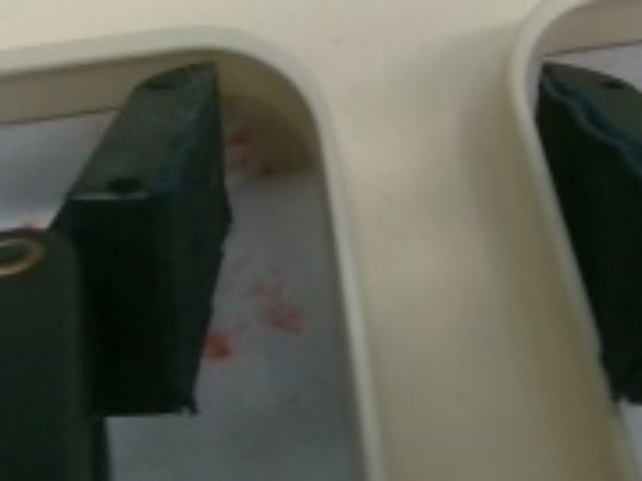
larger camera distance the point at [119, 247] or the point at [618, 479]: The point at [618, 479]
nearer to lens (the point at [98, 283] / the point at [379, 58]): The point at [98, 283]
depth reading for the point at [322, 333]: 10.2 cm
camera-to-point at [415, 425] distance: 9.8 cm
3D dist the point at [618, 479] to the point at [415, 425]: 2.5 cm
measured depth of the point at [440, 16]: 11.4 cm
